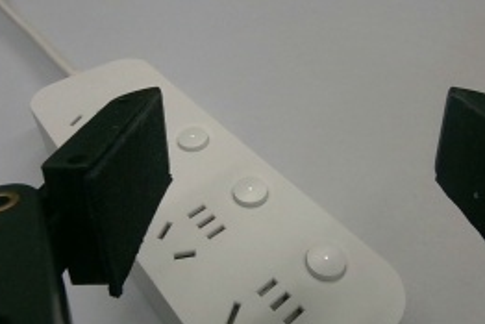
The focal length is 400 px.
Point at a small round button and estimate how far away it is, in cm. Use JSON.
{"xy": [326, 258], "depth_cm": 14.7}
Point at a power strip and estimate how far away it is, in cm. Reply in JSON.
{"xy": [260, 280], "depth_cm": 13.9}
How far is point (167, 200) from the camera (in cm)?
16.4
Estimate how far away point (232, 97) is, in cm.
27.0
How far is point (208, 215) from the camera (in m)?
0.159
